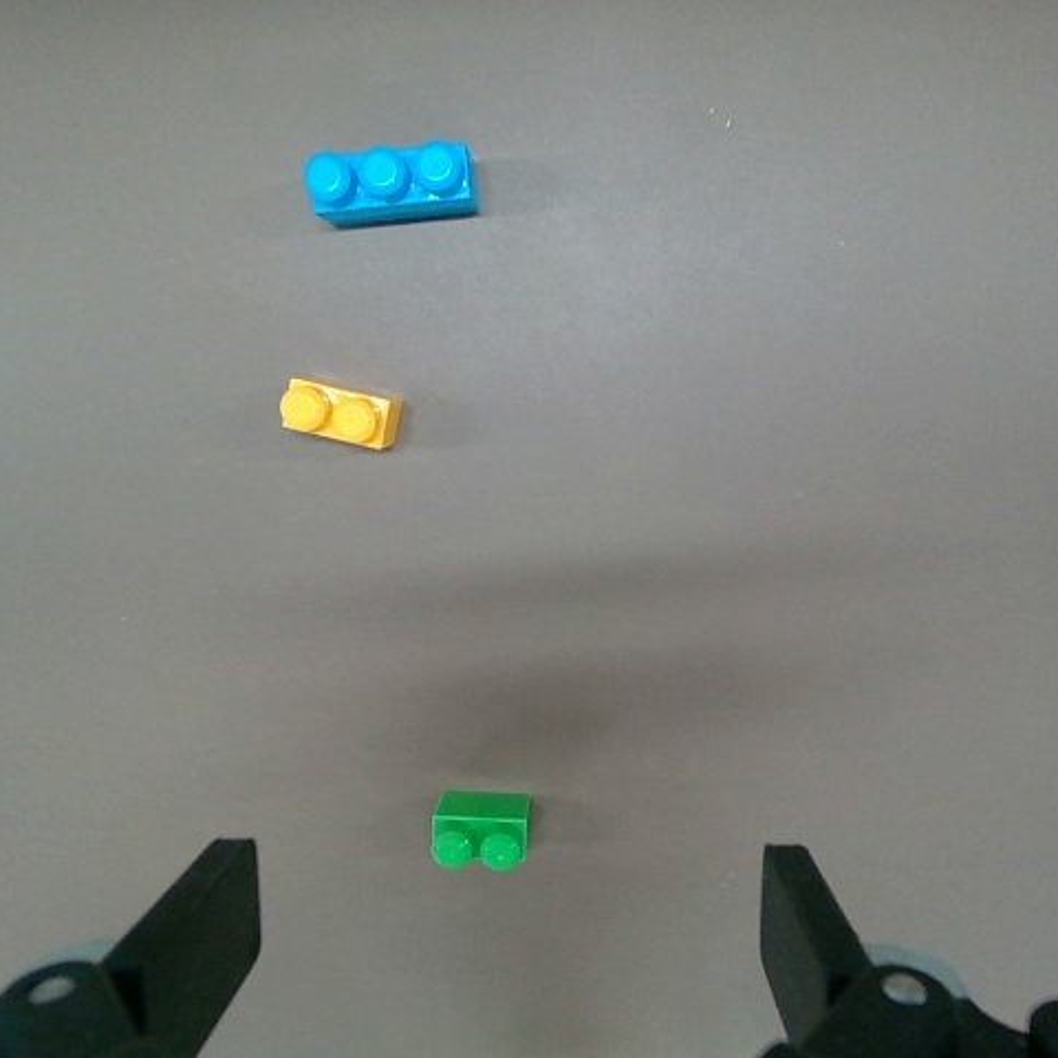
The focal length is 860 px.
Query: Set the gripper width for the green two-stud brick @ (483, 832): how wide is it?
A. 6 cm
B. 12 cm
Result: A
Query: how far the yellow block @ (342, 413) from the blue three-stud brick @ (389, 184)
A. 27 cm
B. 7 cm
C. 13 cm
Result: C
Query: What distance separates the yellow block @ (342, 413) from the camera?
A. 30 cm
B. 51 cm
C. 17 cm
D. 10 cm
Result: B
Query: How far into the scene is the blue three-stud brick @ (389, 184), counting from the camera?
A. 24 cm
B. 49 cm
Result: B
